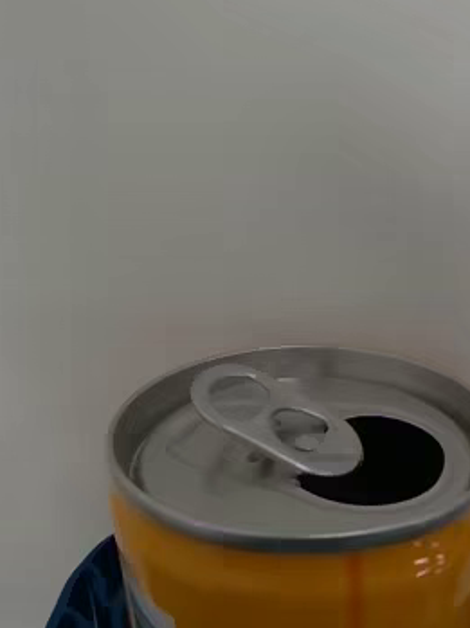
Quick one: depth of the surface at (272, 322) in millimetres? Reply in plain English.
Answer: The surface at (272, 322) appears at a camera distance of 125 millimeters.
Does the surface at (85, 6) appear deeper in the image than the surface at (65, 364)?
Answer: No.
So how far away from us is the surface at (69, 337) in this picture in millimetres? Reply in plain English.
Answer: The depth at the surface at (69, 337) is 132 millimeters.
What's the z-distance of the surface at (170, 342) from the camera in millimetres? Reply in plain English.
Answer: In camera coordinates, the surface at (170, 342) has a depth of 129 millimeters.
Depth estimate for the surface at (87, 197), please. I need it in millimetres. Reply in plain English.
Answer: The camera sees the surface at (87, 197) at a depth of 123 millimeters.
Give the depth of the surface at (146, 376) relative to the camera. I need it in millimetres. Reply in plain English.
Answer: The surface at (146, 376) sits 132 millimeters from the camera.
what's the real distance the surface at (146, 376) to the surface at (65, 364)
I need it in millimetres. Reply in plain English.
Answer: The estimated distance from the surface at (65, 364) to the surface at (146, 376) is 15 millimeters.
